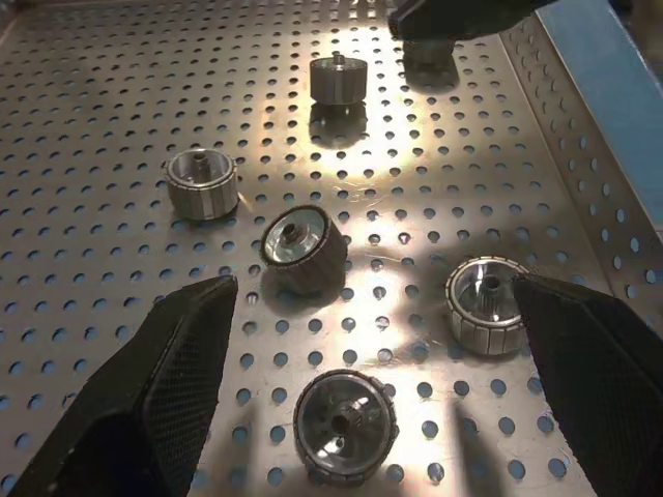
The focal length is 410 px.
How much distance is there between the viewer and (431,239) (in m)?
0.204

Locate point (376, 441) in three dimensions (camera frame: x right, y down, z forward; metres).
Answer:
(0.016, 0.066, 0.139)

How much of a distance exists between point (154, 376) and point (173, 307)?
1.9 centimetres

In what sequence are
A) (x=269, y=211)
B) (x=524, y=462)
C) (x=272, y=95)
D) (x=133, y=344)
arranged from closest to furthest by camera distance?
(x=133, y=344) → (x=524, y=462) → (x=269, y=211) → (x=272, y=95)

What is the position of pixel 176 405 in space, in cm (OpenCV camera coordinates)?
(-2.5, 2.6, 6.7)

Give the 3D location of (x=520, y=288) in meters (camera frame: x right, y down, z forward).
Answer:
(0.046, 0.009, 0.098)

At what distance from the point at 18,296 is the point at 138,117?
0.457 ft

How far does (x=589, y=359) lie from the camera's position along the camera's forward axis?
72 mm

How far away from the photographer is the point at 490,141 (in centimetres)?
23.3

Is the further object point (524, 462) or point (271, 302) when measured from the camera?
point (271, 302)

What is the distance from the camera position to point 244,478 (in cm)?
15.0

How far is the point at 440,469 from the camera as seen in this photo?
0.482 feet

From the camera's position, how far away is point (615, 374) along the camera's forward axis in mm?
66

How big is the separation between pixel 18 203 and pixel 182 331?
23.5cm

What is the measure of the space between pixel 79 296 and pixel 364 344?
0.467ft

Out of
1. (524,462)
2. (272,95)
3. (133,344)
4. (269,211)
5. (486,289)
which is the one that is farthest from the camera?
(272,95)

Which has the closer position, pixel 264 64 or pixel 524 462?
pixel 524 462

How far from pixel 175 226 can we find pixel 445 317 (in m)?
0.148

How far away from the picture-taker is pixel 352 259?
201 mm

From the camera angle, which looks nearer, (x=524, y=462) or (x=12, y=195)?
(x=524, y=462)

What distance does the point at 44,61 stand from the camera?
1.073 feet

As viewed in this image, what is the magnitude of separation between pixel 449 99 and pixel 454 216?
9.4cm

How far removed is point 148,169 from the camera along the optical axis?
9.68 inches
